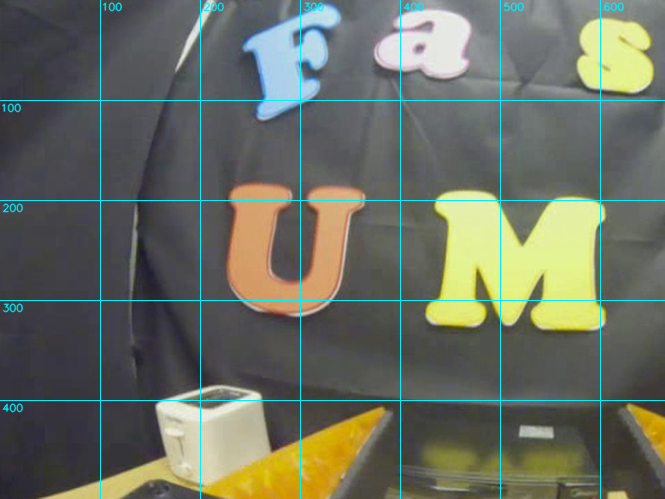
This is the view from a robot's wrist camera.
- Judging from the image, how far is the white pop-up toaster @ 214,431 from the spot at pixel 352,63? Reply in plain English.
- It's about 94.7 cm.
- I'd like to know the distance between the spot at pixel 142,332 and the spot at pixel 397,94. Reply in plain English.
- That's roughly 89.7 cm.
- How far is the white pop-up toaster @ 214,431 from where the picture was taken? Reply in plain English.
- It's about 66.4 cm away.
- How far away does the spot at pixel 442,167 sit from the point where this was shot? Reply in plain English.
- It's 88.3 cm away.
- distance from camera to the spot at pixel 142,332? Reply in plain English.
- Somewhere near 105.1 cm.
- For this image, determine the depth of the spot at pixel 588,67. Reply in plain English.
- Approximately 82.7 cm.
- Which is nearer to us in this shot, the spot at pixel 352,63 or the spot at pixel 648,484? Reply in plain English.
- The closer one is the spot at pixel 648,484.
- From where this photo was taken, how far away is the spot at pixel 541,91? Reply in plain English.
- Depth: 84.7 cm.
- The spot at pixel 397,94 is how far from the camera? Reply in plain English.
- 95.7 cm.
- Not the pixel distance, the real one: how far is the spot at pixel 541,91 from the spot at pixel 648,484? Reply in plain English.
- 97.6 cm
